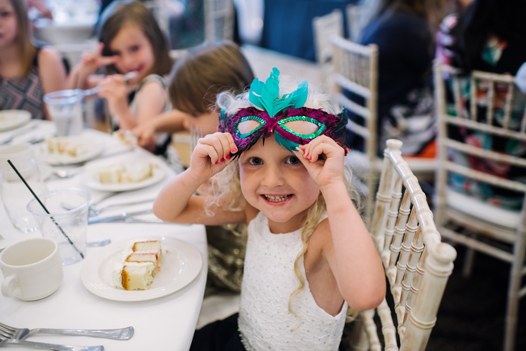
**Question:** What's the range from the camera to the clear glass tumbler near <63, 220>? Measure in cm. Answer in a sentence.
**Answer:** From where the picture was taken, the clear glass tumbler near <63, 220> is about 76.6 centimeters away.

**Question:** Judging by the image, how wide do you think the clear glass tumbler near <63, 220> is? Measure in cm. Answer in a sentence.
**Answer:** Side to side, the width of the clear glass tumbler near <63, 220> is about 7.2 centimeters.

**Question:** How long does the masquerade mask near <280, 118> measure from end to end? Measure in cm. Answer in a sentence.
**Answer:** The estimated length of the masquerade mask near <280, 118> is 17.2 centimeters.

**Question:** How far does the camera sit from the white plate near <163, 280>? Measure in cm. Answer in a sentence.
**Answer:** From the viewpoint of this photo, the white plate near <163, 280> is 75.0 centimeters away.

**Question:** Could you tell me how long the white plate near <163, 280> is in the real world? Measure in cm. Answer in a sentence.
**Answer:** The actual length of the white plate near <163, 280> is close to 16.9 centimeters.

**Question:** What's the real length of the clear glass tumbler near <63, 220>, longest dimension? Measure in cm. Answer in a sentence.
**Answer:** Measured end to end, the clear glass tumbler near <63, 220> is approximately 10.7 centimeters.

